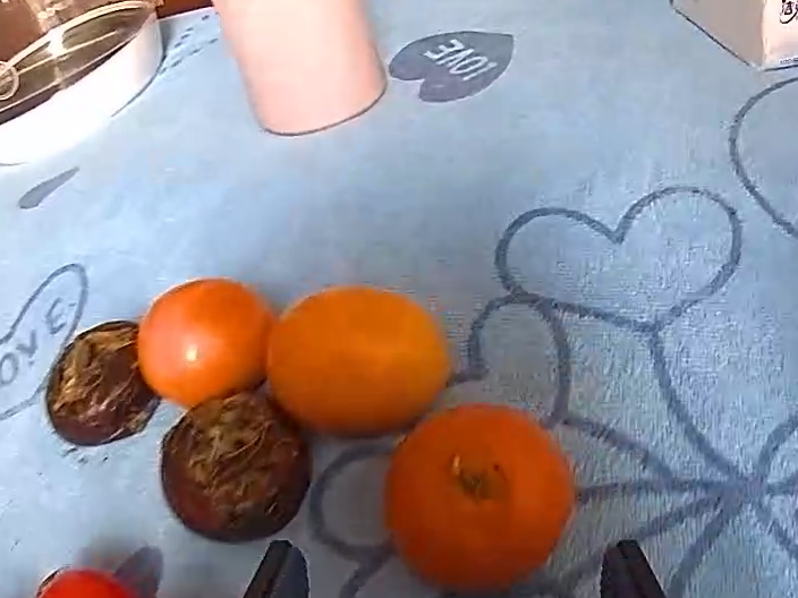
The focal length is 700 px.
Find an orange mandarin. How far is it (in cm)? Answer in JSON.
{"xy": [480, 497], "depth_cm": 12.9}
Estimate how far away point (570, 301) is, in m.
0.19
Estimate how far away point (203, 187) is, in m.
0.27
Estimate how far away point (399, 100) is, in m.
0.29
